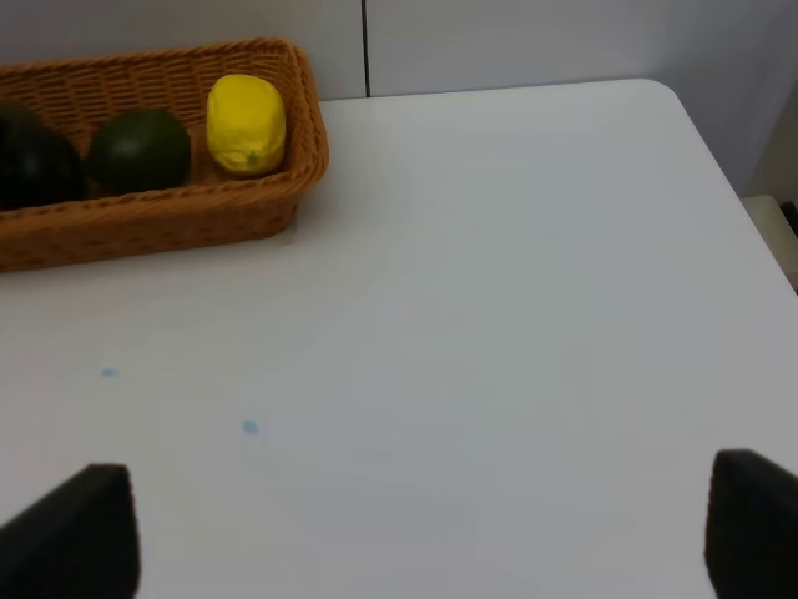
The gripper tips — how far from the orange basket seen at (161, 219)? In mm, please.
425
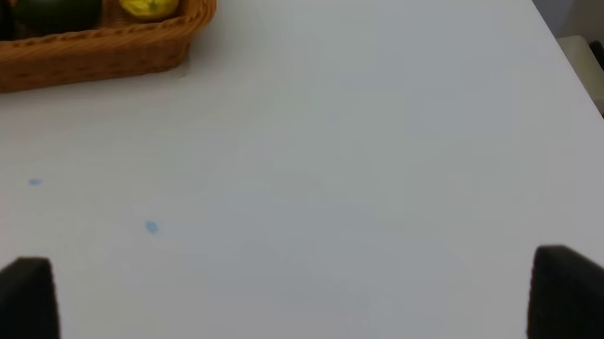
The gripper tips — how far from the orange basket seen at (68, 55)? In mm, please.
410
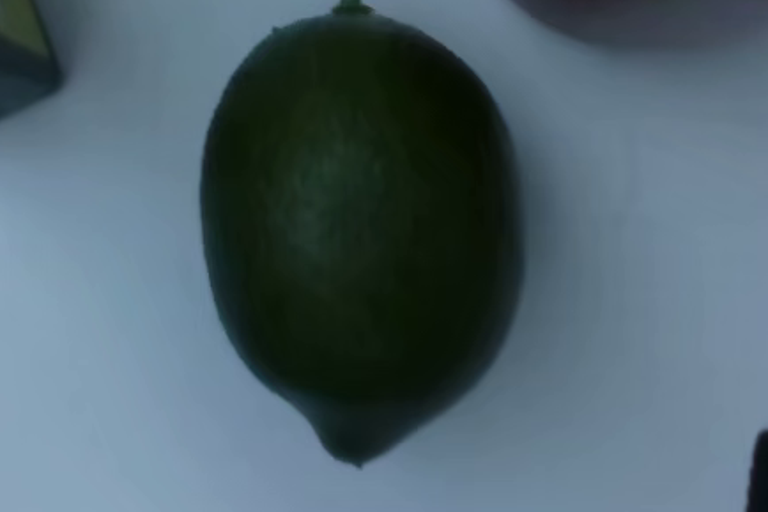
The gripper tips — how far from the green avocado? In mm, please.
63
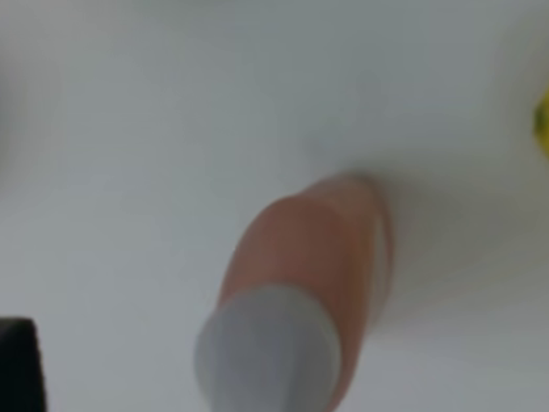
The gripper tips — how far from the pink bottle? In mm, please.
42
